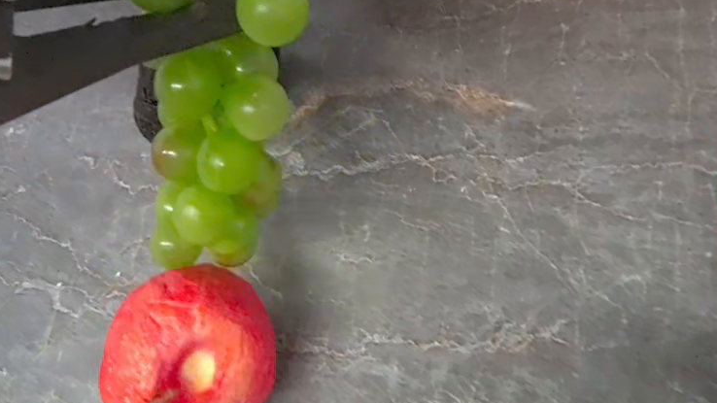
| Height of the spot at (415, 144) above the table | 0 millimetres. |
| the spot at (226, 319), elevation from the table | 45 millimetres. |
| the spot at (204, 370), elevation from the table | 41 millimetres. |
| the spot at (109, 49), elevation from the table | 123 millimetres. |
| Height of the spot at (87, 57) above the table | 126 millimetres. |
